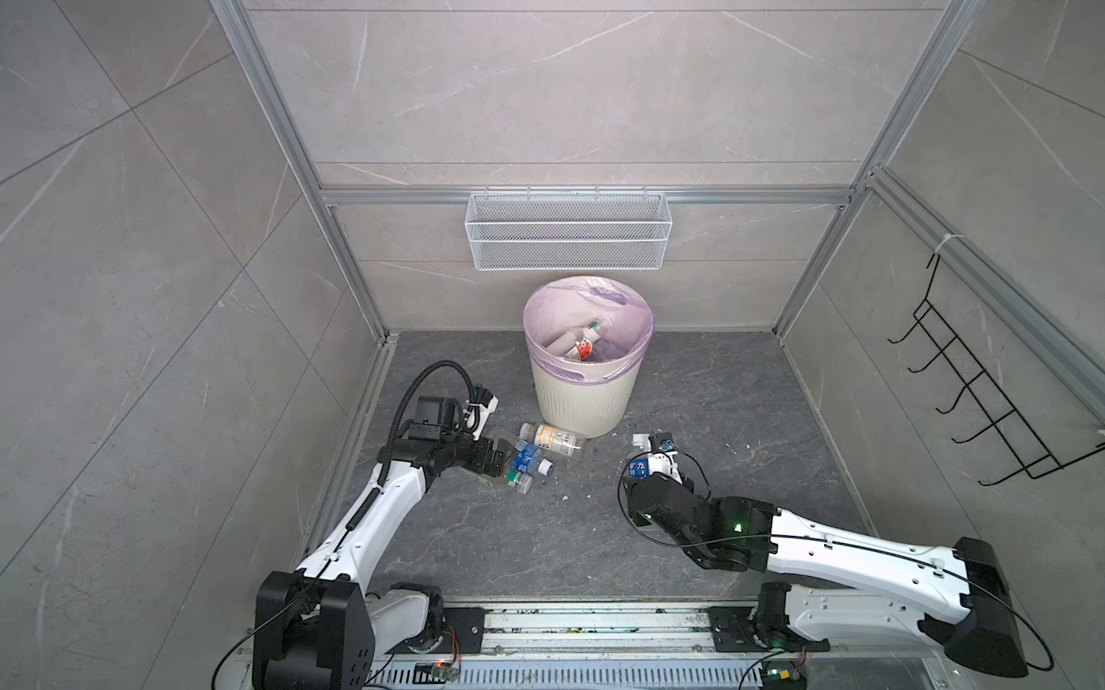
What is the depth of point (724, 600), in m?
0.80
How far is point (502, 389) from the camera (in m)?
1.10
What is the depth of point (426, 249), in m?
1.06
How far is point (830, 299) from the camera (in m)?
1.06
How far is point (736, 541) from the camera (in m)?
0.50
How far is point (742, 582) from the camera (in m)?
0.81
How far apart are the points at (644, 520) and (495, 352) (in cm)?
66.5
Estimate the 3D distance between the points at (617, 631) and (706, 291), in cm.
84.8
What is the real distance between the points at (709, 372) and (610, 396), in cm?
40.4
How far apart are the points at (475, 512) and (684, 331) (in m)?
0.76
